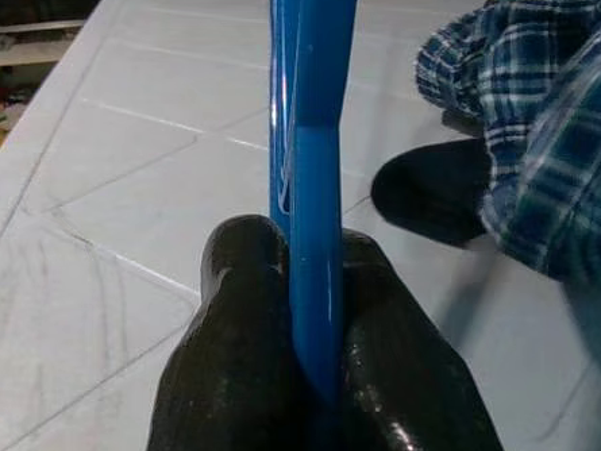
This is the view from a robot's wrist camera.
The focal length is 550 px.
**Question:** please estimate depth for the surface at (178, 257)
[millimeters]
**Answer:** 217 millimeters.

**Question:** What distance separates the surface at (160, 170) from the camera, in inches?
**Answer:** Looks like 10.8 inches.

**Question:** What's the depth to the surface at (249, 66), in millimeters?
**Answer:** Approximately 409 millimeters.

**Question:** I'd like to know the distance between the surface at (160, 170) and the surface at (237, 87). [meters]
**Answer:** About 0.120 meters.

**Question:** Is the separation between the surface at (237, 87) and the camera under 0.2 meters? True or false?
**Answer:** false

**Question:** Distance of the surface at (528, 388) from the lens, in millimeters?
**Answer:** It's 164 millimeters away.

